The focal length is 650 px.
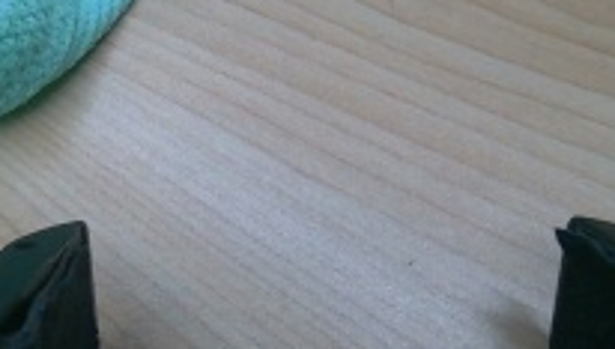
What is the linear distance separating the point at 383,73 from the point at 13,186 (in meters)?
0.076

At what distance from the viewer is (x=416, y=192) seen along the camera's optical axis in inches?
4.75

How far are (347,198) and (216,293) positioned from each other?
1.17 inches

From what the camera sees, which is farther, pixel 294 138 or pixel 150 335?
pixel 294 138

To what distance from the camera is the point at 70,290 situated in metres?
0.077

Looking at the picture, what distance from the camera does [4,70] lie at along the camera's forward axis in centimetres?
11.8

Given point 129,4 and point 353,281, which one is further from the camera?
point 129,4

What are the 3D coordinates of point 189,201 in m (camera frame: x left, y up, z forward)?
(0.022, -0.005, 0.117)

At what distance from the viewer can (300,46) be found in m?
0.139

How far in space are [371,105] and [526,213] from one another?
3.6 cm

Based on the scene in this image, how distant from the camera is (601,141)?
0.424 ft

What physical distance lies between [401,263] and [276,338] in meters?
0.026

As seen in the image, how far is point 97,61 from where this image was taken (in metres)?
0.134

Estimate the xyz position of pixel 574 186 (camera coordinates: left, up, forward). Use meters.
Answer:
(-0.049, -0.002, 0.123)

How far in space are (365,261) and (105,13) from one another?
7.7 cm

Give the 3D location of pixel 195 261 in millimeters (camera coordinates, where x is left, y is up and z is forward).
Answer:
(19, -15, 111)

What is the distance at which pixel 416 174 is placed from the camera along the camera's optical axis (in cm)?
12.3

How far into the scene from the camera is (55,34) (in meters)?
0.126

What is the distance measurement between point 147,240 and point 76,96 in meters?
0.037

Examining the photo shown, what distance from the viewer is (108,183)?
0.118 meters
